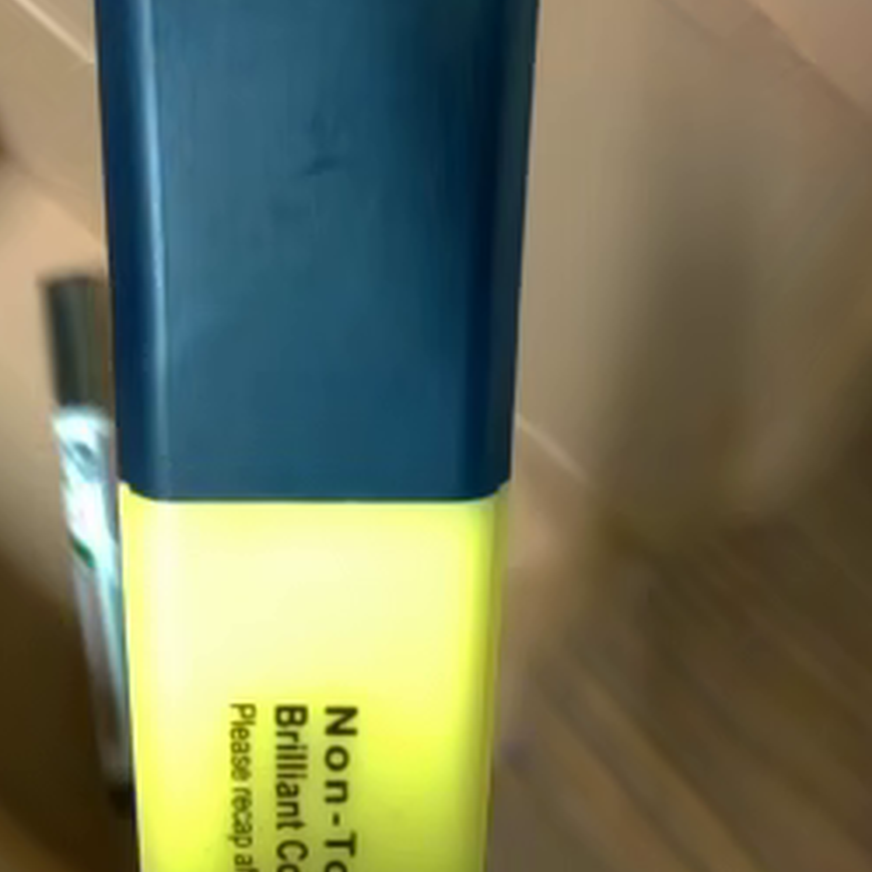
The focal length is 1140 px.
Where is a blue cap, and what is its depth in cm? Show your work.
Pixel: (316, 71)
Edges: (110, 225), (520, 225)
Apparent size = 520 − 110 = 410 px
Physical size ≈ 2.3 cm
Depth = focal length × physical size ÷ apparent size = 1140 × 2.3 ÷ 410 = 6.4 cm
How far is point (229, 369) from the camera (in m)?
0.064
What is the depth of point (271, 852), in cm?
7.3
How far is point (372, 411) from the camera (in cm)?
6.5
